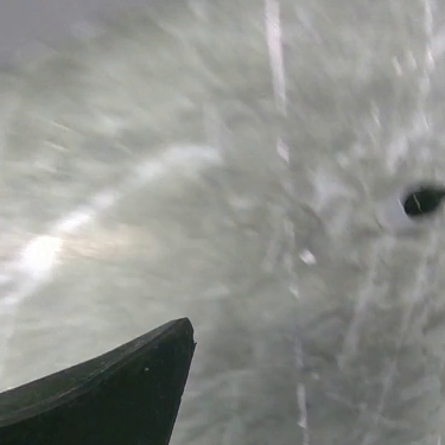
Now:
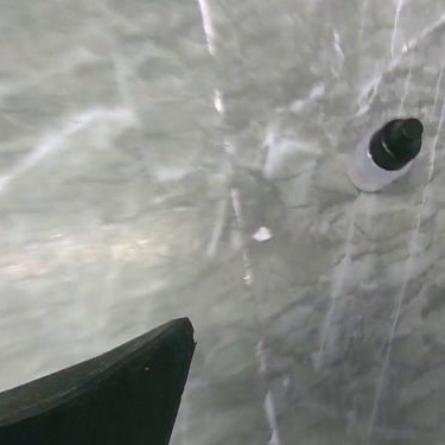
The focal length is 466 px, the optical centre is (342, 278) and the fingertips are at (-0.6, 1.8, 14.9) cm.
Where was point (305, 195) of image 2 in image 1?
[342, 229]
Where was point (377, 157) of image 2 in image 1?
[399, 205]
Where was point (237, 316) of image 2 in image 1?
[283, 321]
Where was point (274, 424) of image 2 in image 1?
[304, 409]
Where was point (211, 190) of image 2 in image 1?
[272, 219]
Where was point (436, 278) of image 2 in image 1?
[435, 303]
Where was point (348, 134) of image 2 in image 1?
[378, 186]
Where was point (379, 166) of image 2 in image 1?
[399, 213]
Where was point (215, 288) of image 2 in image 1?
[268, 298]
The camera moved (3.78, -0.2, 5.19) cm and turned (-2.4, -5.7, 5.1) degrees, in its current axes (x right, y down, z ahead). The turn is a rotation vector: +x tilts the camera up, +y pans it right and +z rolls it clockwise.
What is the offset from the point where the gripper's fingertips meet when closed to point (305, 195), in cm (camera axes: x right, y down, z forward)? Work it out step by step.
Same point in image 1: (342, 229)
Lens distortion: small
With the camera's turn undone = (342, 229) rotated by (2.4, 5.7, -5.1) degrees = (383, 207)
Shift in x = 383 − 305 = 78 px
Pixels from centre = 383 − 342 = 41 px
Depth = (focal length × move right − pixels from centre × move ahead) / shift = (466 × 3.78 − 41 × 5.19) / 78 = (1761.48 − 212.79) / 78 = 1548.69 / 78 = 19.9 cm
Right of the camera = (x − centre x) × depth / focal length = (305 − 342) × 19.9 / 466 = -1.6 cm
Down from the camera = (y − centre y) × depth / focal length = (195 − 278) × 19.9 / 466 = -3.5 cm
Offset = (right, down, depth) − fingertips = (-1.6, -3.5, 19.9) − (-0.6, 1.8, 14.9) = (-1.0, -5.3, 5.0) cm
Between the fingers? no
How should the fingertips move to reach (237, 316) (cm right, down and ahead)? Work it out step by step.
Same point in image 1: (283, 321)
Lens distortion: small
With the camera's turn undone = (283, 321) rotated by (2.4, 5.7, -5.1) degrees = (333, 304)
Shift in x = 333 − 237 = 96 px
Pixels from centre = 333 − 342 = -9 px
Depth = (focal length × move right − pixels from centre × move ahead) / shift = (466 × 3.78 − (-9) × 5.19) / 96 = (1761.48 − (-46.71)) / 96 = 1808.19 / 96 = 18.8 cm
Right of the camera = (x − centre x) × depth / focal length = (237 − 342) × 18.8 / 466 = -4.2 cm
Down from the camera = (y − centre y) × depth / focal length = (316 − 278) × 18.8 / 466 = 1.5 cm
Offset = (right, down, depth) − fingertips = (-4.2, 1.5, 18.8) − (-0.6, 1.8, 14.9) = (-3.6, -0.3, 3.9) cm
Between the fingers? no
